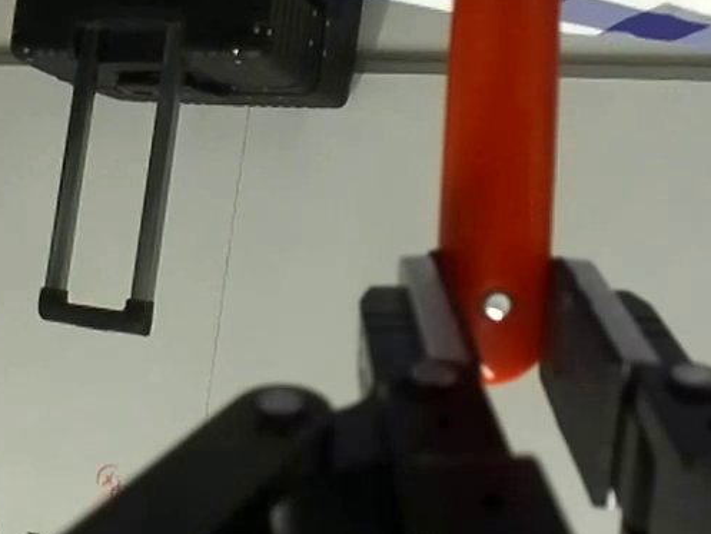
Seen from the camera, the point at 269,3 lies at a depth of 1.18 m.
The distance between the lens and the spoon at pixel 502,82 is 0.16 m.
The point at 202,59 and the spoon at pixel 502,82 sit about 1.12 m from each other.
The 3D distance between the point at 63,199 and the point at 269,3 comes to 0.37 m.
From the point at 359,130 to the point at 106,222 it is 0.43 m.
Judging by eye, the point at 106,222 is 1.59 m from the camera.
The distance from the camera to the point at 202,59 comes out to 1.24 m.
